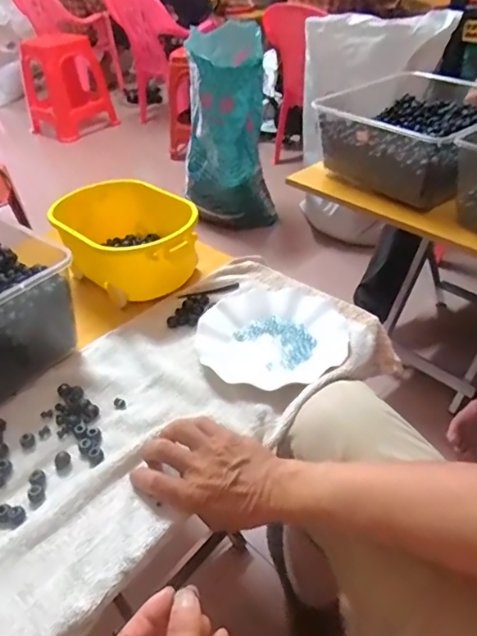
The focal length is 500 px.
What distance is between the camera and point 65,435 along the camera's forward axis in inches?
21.57

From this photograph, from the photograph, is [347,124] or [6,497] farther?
[347,124]

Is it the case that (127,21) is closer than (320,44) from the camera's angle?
No

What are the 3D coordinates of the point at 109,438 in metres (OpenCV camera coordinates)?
(-0.140, 0.130, 0.545)

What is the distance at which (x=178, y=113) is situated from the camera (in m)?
2.28

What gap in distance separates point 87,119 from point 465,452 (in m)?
2.28

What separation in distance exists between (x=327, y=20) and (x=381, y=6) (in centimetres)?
51.7

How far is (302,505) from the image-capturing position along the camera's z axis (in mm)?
440

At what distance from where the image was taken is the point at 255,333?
0.65 metres

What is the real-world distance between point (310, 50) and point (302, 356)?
115.4cm

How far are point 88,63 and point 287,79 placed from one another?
1.17m

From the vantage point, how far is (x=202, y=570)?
0.87 metres

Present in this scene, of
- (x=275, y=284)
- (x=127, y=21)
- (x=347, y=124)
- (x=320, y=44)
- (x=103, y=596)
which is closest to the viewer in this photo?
(x=103, y=596)

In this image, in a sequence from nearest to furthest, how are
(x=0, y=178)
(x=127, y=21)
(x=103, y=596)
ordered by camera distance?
1. (x=103, y=596)
2. (x=0, y=178)
3. (x=127, y=21)

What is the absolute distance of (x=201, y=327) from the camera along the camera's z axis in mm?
644

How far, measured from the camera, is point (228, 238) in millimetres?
1869

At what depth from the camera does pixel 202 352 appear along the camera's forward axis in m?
0.61

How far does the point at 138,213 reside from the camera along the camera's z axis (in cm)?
81.4

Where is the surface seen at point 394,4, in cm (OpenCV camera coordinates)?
(52.6, -105.6, 169.4)

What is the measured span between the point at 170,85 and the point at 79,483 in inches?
83.17

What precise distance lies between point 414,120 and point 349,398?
69.0 centimetres

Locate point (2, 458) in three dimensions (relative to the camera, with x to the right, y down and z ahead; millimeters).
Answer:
(-248, 148, 528)

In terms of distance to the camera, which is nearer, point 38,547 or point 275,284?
point 38,547
